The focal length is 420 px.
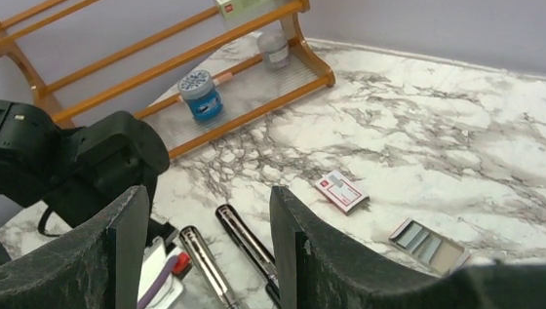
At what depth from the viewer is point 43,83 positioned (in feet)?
2.369

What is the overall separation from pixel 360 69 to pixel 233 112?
0.806ft

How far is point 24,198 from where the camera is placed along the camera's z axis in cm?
35.8

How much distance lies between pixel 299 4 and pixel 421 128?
0.905 ft

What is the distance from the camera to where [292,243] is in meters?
0.100

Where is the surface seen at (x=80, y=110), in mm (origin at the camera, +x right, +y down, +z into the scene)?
(-309, -70, 647)

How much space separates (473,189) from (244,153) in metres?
0.337

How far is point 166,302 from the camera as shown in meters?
0.366

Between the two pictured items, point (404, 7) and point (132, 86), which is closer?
point (132, 86)

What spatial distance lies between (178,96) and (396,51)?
430mm

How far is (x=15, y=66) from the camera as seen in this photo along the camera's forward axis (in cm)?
70.9

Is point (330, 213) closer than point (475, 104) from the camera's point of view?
Yes

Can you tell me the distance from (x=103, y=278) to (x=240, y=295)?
1.510 ft

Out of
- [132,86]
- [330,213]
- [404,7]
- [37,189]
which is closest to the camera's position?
[37,189]

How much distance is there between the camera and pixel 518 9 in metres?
0.626

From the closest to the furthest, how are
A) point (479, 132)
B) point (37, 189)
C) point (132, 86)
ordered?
point (37, 189)
point (479, 132)
point (132, 86)

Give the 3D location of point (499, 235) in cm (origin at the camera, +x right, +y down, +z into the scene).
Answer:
(25.1, 9.0, 50.4)

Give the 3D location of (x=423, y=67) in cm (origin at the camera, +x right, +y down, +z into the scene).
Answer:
(25.5, -14.9, 75.2)

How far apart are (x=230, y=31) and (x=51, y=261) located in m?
0.653

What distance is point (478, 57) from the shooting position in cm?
71.6

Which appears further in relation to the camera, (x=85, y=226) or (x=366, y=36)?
(x=366, y=36)

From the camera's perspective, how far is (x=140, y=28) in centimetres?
87.5

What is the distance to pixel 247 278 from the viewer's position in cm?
54.1
